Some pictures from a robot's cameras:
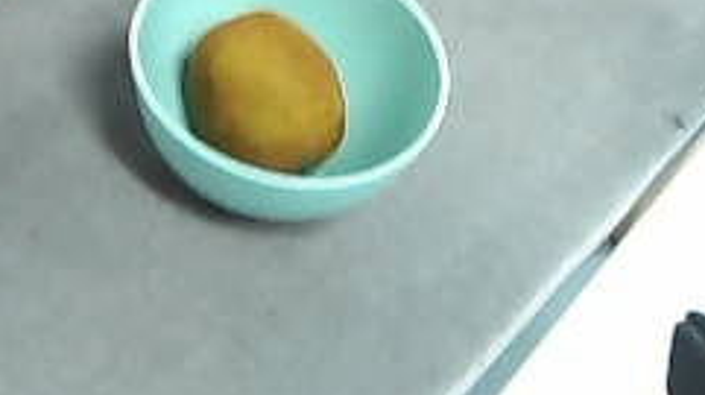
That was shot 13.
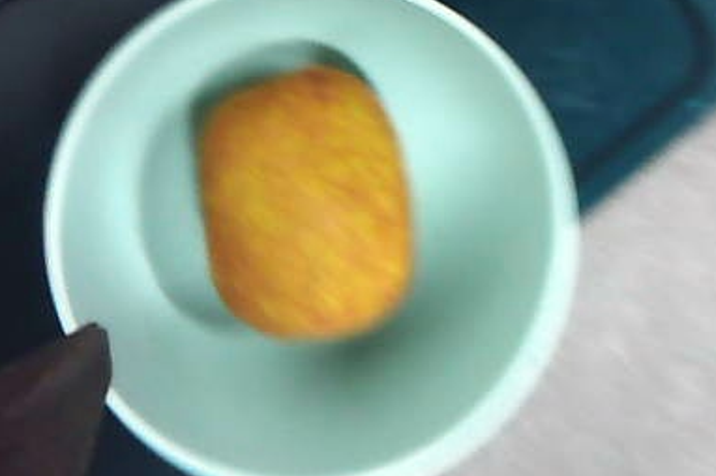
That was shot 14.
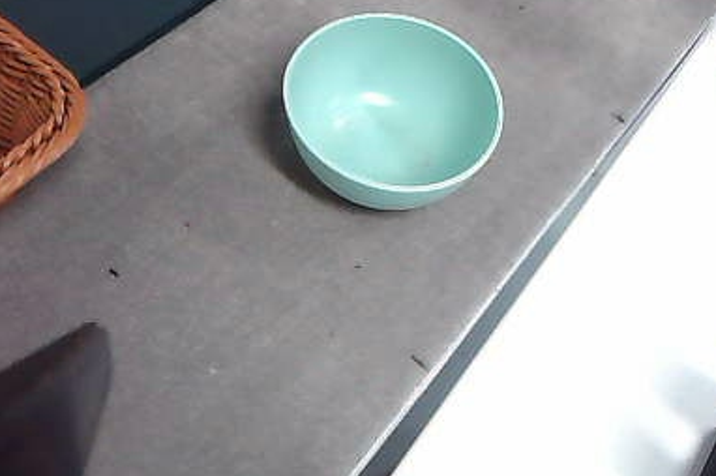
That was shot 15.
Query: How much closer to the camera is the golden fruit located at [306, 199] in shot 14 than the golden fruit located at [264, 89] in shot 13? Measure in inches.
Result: 11.4 inches.
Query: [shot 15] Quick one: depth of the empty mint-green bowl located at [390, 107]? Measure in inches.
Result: Around 20.4 inches.
